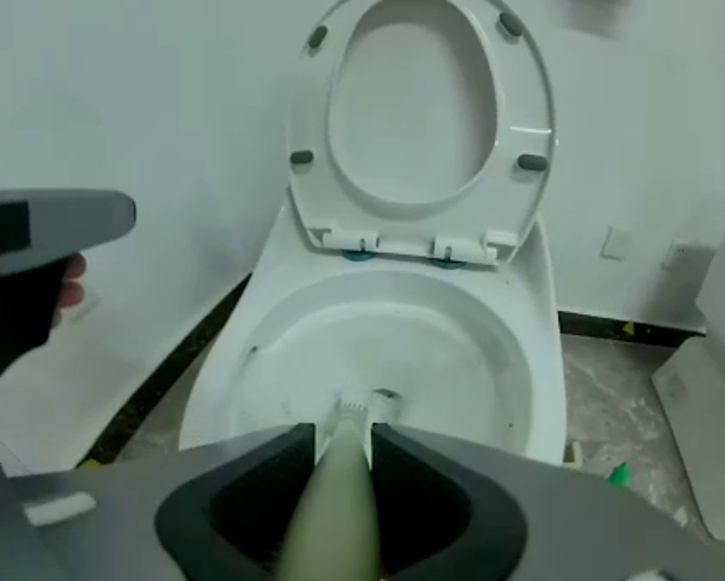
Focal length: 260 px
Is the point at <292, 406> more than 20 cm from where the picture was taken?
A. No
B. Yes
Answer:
B.
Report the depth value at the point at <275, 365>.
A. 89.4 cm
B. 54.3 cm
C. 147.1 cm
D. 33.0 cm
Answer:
D.
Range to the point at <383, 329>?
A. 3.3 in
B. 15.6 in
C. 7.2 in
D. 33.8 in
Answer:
B.
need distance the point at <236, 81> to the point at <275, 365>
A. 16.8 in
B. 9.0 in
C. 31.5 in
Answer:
C.
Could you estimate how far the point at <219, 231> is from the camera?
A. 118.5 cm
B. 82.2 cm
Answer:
B.
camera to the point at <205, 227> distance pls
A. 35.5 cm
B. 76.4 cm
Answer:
B.
